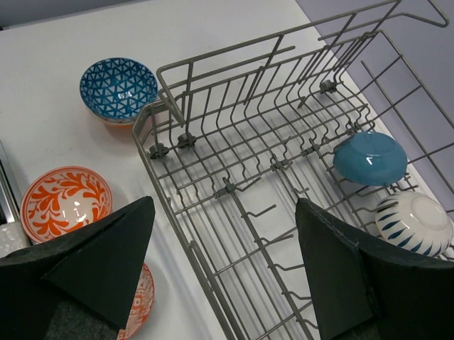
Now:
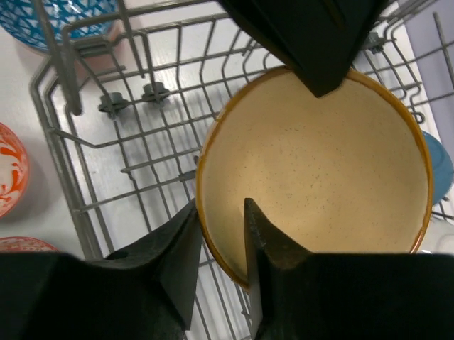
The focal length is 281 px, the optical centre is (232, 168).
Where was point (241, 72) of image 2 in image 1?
[244, 117]
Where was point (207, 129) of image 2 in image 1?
[228, 158]
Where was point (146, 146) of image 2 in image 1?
[188, 174]
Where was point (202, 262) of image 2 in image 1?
[243, 255]
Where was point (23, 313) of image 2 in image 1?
on the gripper
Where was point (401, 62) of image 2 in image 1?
[351, 95]
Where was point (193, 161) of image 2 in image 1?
[222, 181]
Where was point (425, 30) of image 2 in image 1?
[361, 72]
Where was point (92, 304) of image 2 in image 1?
on the gripper
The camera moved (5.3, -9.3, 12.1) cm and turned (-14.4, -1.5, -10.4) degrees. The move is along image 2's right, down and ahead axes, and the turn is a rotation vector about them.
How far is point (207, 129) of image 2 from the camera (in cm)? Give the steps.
Match in image 1: (228, 158)
Lens distortion: small
Without the rotation = (228, 158) rotated by (14.4, 1.5, 10.4) degrees = (244, 86)
Shift in y = 86 - 129 = -43 px
Pixels from centre = 86 - 168 = -82 px
Depth = (focal length · move down - pixels from centre · move ahead) / shift = (281 · (-9.3) - (-82) · 12.1) / (-43) = (-2613.3 - (-992.2)) / (-43) = -1621.1 / (-43) = 37.7 cm
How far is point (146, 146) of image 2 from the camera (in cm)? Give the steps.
Match in image 1: (188, 174)
Lens distortion: small
Without the rotation = (188, 174) rotated by (14.4, 1.5, 10.4) degrees = (200, 95)
Shift in x = 200 - 146 = 54 px
Pixels from centre = 200 - 232 = -32 px
Depth = (focal length · move right - pixels from centre · move ahead) / shift = (281 · 5.3 - (-32) · 12.1) / 54 = (1489.3 - (-387.2)) / 54 = 1876.5 / 54 = 34.8 cm
